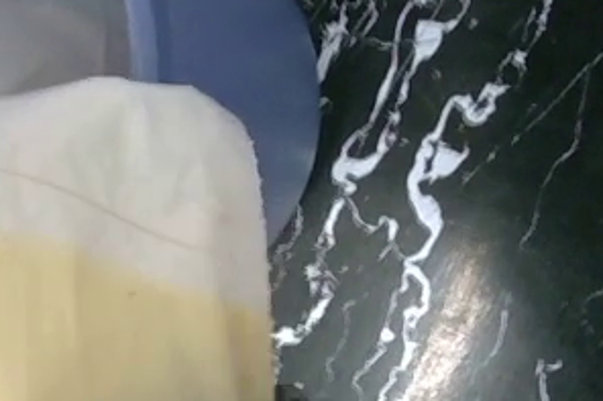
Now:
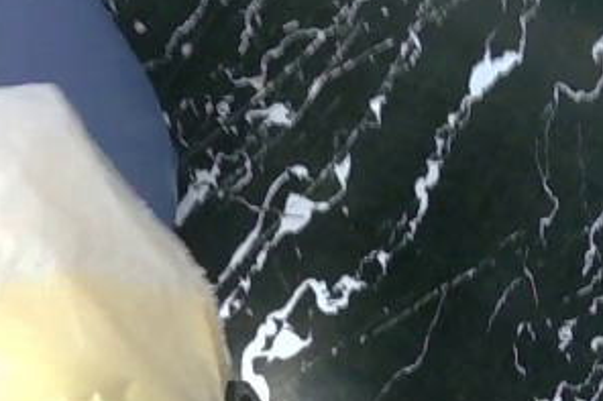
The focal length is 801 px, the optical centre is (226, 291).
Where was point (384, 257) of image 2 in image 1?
[521, 56]
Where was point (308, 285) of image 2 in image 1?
[454, 103]
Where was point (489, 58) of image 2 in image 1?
out of view
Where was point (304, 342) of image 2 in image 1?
[462, 156]
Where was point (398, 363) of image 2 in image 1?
[555, 152]
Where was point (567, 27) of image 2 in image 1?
out of view
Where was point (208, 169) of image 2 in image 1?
[337, 20]
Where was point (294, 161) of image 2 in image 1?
out of view
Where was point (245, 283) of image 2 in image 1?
[395, 116]
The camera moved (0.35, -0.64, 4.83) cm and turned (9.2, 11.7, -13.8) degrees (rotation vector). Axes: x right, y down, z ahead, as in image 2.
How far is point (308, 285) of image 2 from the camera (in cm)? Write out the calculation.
In image 1: (454, 103)
Lens distortion: small
Corrected for the turn = (454, 103) rotated by (-9.2, -11.7, 13.8) degrees = (304, 276)
Disparity in y = 276 - 285 = -9 px, too small to triangulate
Depth ≈ 37.8 cm
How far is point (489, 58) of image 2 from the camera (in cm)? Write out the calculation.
In image 1: out of view, so can't triangulate
Depth ≈ 36.7 cm
